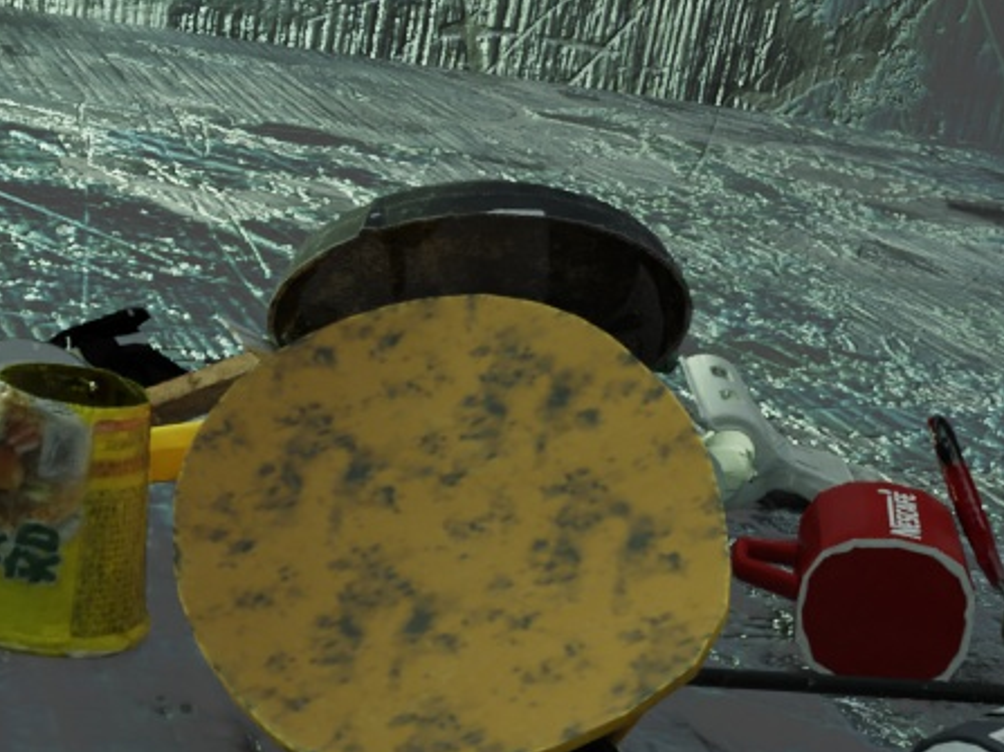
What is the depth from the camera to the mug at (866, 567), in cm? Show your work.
Edge pixels: (734, 575), (971, 575)
Actual size across the line of sight ≈ 11.8 cm
Apparent size = 971 − 734 = 237 px
Focal length ≈ 2060 px
Depth = focal length × actual size ÷ apparent size = 2060 × 11.8 ÷ 237 = 102.6 cm
